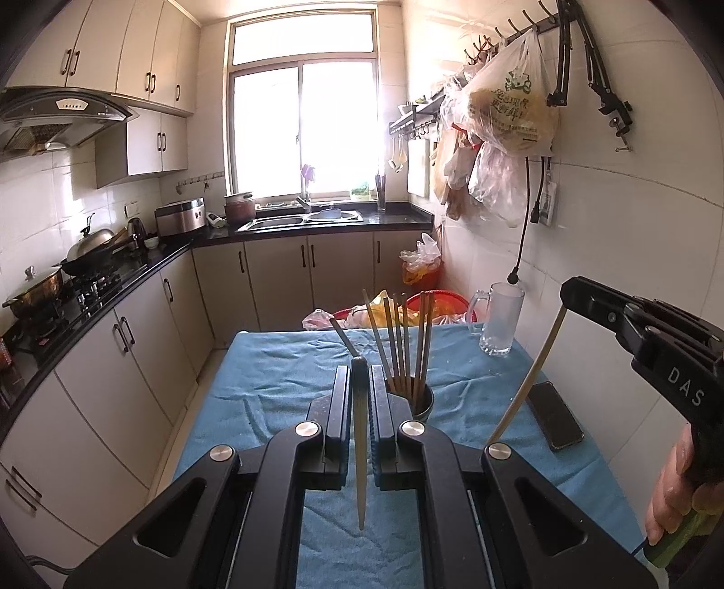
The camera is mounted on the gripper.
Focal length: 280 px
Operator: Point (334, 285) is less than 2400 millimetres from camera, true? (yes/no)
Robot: Yes
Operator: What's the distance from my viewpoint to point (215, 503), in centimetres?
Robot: Around 4.4 centimetres
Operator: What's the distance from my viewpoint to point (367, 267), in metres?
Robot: Around 1.608 metres
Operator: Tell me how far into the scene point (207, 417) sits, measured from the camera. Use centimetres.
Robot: Around 42.3 centimetres
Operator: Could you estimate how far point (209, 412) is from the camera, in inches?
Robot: Around 17.0 inches
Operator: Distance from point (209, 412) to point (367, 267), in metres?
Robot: Around 1.285 metres
